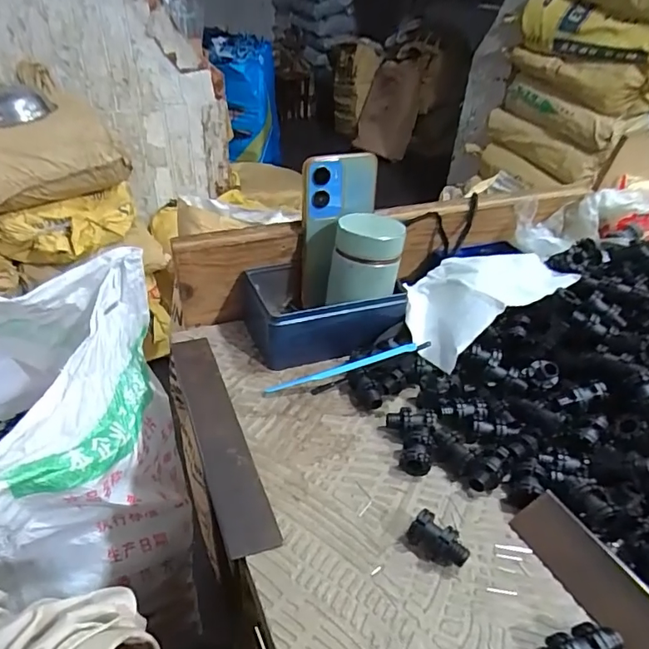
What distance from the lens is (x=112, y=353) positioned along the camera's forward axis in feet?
1.643

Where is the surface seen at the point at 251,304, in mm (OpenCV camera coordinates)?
(-79, -20, 525)

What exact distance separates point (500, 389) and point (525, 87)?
2.189 meters

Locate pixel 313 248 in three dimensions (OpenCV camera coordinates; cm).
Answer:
(-1.3, -7.8, 50.8)

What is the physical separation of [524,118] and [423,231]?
6.821 feet

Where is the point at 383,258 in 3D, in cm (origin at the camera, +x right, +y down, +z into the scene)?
(5.3, -6.1, 46.3)

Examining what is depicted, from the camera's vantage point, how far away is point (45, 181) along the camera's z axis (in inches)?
52.53

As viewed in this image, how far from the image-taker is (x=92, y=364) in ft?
1.583

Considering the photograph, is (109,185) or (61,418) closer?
(61,418)

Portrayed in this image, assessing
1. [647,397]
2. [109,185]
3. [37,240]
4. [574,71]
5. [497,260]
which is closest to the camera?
[647,397]

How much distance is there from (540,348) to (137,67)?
209.1 cm

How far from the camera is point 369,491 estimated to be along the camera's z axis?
36.2cm

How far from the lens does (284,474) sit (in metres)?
0.367

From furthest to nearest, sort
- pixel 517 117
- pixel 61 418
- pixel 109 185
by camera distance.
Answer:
pixel 517 117 > pixel 109 185 > pixel 61 418

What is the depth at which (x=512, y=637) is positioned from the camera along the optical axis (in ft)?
0.940

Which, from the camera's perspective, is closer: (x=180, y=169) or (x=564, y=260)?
(x=564, y=260)

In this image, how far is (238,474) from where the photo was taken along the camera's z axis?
1.186ft

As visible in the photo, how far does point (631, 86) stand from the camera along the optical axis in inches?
73.82

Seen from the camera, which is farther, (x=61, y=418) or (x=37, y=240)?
(x=37, y=240)

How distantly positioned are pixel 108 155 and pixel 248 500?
55.55 inches

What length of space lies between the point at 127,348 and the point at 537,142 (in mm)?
2134

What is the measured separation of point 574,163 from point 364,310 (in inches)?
80.53

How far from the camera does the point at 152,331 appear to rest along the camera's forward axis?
1577mm
